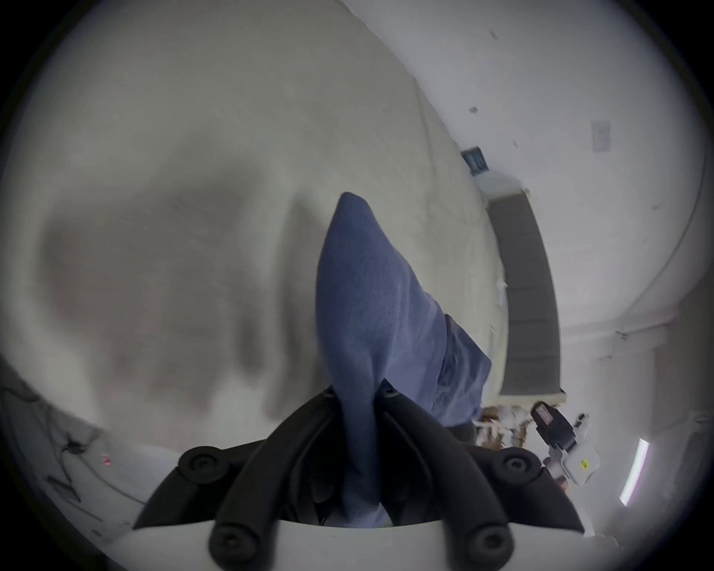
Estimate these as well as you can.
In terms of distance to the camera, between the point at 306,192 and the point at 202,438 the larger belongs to the point at 306,192.
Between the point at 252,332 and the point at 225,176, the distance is 106 mm.
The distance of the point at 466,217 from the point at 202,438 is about 685 mm.
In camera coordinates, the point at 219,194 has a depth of 110 mm.
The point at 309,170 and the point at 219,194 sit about 81 mm from each other.
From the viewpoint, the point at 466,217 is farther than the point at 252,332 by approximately 416 mm.
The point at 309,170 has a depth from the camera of 162 mm.
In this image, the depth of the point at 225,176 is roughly 111 mm.
